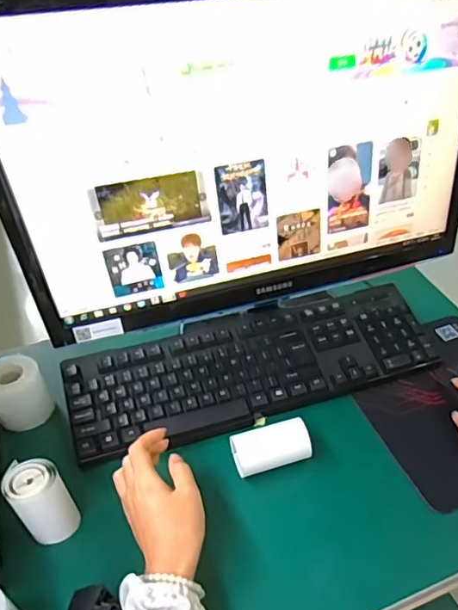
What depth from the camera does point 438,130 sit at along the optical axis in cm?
61.5

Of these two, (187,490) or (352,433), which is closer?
(187,490)

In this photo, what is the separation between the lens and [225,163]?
0.569m

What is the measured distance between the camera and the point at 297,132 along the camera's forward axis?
0.571m

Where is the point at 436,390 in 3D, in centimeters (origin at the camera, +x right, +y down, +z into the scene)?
(24.7, 10.1, 60.0)

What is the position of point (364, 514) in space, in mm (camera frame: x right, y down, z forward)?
(135, 208, 493)

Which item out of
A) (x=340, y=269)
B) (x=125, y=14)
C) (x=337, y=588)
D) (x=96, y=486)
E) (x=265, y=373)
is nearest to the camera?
(x=337, y=588)

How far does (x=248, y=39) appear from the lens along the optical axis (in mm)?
525

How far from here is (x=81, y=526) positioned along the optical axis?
521 mm

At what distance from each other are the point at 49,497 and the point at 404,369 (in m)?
0.408

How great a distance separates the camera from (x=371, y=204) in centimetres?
63.8

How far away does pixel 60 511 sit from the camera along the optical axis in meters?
0.499

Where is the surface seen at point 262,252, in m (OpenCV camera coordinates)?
(0.041, -0.055, 0.627)

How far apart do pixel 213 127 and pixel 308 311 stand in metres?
0.246

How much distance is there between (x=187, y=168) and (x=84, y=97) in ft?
0.341

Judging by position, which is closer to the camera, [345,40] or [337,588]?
[337,588]

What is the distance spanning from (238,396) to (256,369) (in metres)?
0.043

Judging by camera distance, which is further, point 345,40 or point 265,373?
point 265,373

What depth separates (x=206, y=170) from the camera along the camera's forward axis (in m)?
0.568

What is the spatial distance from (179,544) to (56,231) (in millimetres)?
319

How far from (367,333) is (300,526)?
0.264 meters

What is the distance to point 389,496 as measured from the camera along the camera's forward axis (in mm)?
506

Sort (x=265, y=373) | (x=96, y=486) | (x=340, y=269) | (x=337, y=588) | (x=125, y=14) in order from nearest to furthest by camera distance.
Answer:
(x=337, y=588)
(x=125, y=14)
(x=96, y=486)
(x=265, y=373)
(x=340, y=269)
